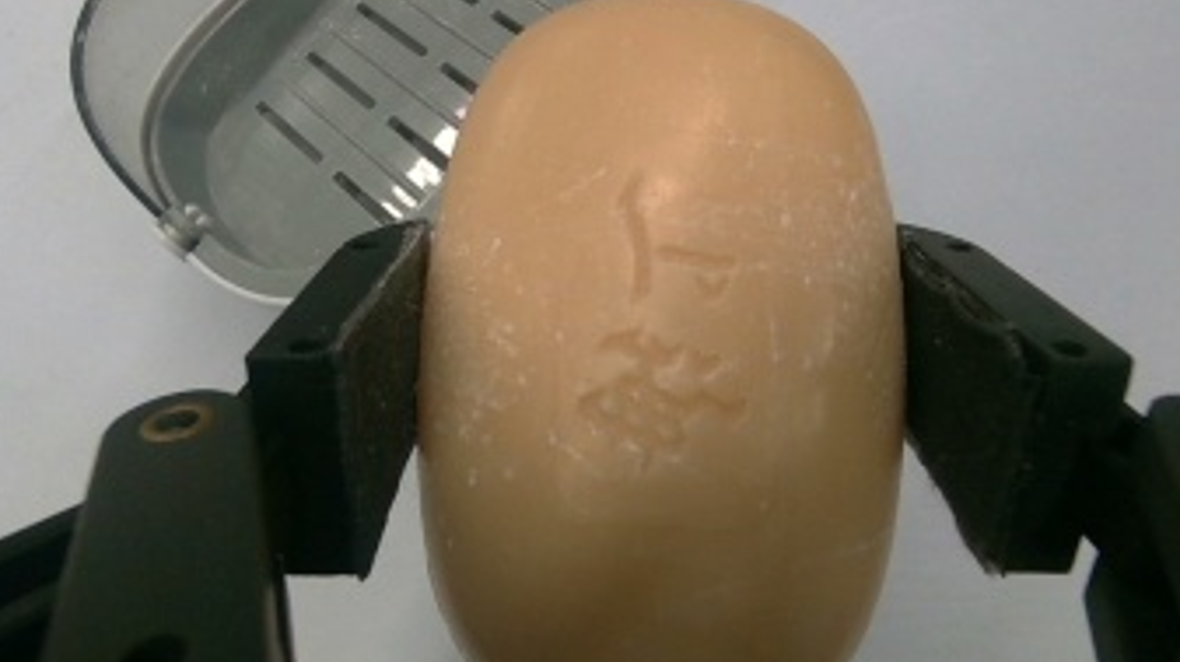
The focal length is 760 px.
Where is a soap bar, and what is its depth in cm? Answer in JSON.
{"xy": [663, 327], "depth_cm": 7.5}
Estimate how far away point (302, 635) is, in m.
0.175
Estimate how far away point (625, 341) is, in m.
0.074
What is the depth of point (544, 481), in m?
0.074
